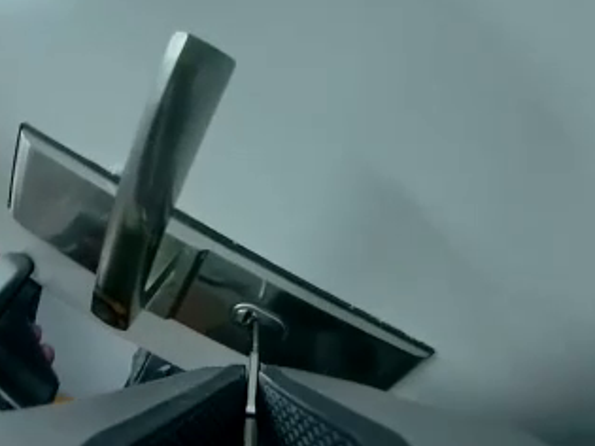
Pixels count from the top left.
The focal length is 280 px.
Which object, the round lock cylinder near (257, 314) or the lever handle near (155, 182), has more distance to the camera?
Answer: the round lock cylinder
Tell me how wide the lever handle near (155, 182) is.
Answer: approximately 22 millimetres
